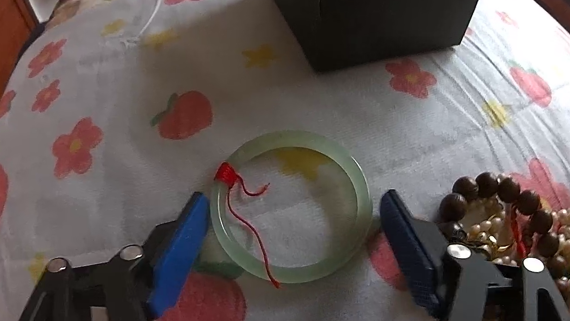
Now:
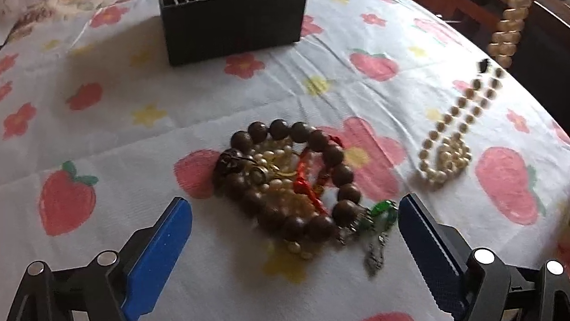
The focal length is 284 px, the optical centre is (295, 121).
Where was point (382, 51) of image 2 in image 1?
[530, 64]
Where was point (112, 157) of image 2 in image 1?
[260, 230]
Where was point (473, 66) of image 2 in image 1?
out of view
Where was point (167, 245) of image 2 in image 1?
on the gripper
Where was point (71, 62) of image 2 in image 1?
[148, 54]
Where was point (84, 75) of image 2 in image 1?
[173, 78]
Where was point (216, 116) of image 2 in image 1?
[404, 160]
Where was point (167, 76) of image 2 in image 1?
[311, 90]
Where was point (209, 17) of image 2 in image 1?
[381, 11]
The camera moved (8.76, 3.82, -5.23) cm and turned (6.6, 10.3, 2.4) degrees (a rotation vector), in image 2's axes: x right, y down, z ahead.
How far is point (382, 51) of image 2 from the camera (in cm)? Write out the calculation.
In image 1: (530, 64)
Lens distortion: too large to triangulate
Depth by eye ~ 28.5 cm
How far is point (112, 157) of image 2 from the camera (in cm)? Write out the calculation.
In image 1: (260, 230)
Lens distortion: too large to triangulate
Depth by eye ~ 15.8 cm
